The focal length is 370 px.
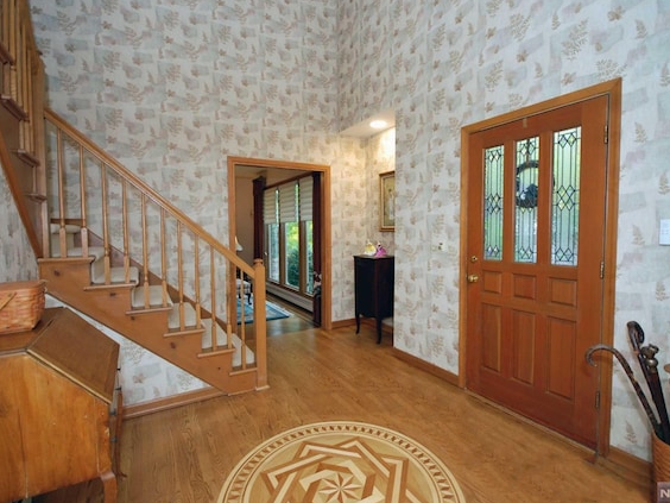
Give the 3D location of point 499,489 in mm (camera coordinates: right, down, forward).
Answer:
(827, 1194, 1840)

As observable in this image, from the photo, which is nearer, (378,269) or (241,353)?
(241,353)

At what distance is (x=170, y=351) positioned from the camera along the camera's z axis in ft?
8.79

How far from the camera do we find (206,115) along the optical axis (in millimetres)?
3769

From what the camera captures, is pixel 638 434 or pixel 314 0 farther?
pixel 314 0

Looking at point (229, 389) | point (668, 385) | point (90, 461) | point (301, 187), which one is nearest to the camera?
point (90, 461)

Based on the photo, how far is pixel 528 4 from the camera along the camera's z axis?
237 centimetres

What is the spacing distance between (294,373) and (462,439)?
5.11ft

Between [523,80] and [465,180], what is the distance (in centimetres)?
75

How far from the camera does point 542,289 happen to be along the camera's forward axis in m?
2.36

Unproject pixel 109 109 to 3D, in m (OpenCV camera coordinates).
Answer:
(-2.09, -1.31, 3.37)

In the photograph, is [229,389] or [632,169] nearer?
[632,169]

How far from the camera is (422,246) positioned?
331 centimetres

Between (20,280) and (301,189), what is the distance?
4413 mm

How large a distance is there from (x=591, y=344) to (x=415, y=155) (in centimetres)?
202

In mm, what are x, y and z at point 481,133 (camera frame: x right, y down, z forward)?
(1090, -875, 2723)

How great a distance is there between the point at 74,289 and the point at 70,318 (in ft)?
2.43

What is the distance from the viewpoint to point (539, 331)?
2.40 metres

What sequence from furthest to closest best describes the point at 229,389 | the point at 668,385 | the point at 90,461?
1. the point at 229,389
2. the point at 668,385
3. the point at 90,461

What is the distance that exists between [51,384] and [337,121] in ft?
13.2

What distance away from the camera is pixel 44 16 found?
315 cm

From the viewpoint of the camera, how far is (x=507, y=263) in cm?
257

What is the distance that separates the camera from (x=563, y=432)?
7.45 feet
